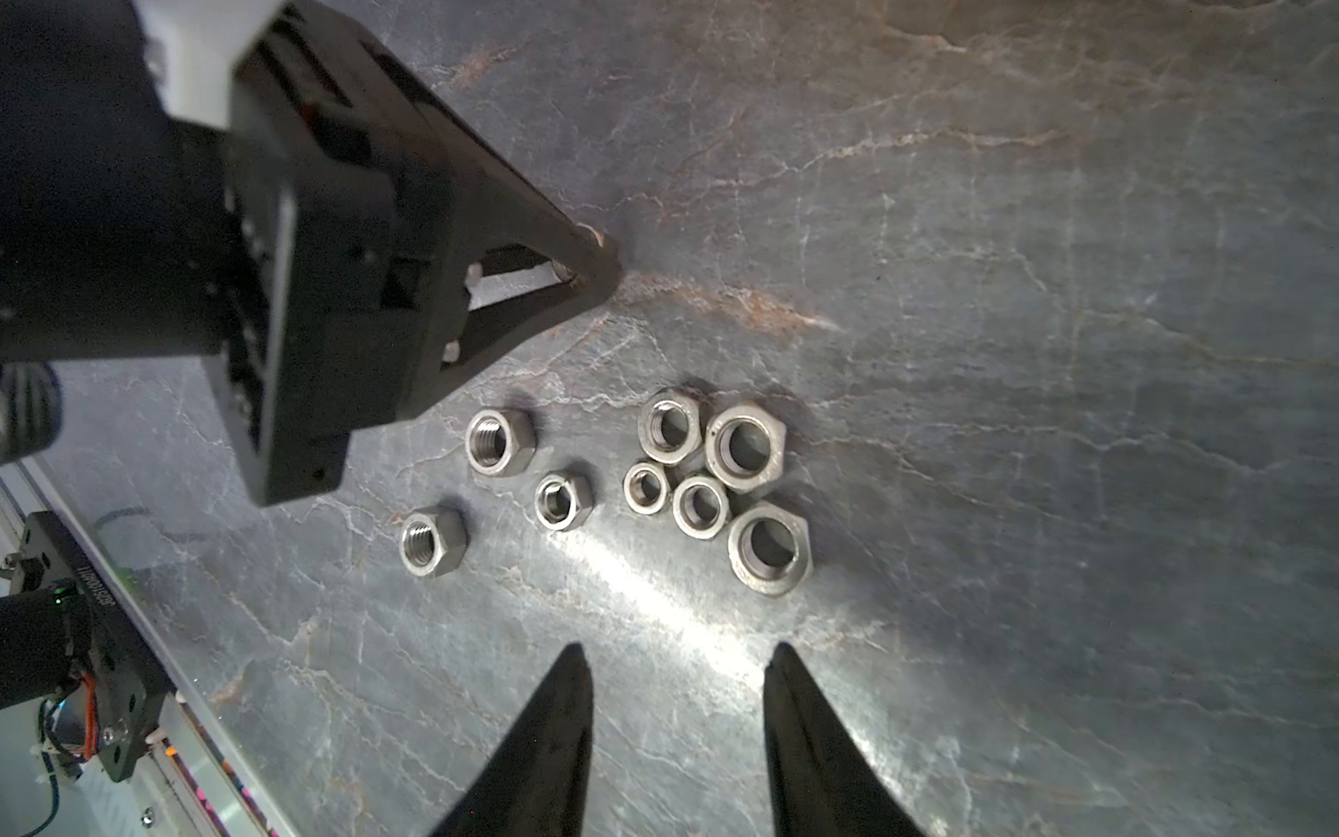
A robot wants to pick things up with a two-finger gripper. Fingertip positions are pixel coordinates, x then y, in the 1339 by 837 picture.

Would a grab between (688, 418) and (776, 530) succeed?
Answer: No

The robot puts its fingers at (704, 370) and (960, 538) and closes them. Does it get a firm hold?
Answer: No

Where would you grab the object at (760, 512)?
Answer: [[688, 568], [771, 368]]

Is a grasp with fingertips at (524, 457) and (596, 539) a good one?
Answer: No

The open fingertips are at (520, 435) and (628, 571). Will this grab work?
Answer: No

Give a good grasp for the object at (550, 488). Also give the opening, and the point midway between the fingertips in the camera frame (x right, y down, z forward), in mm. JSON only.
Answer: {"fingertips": [[558, 590], [579, 406]], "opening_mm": 63, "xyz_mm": [-37, 30, 168]}

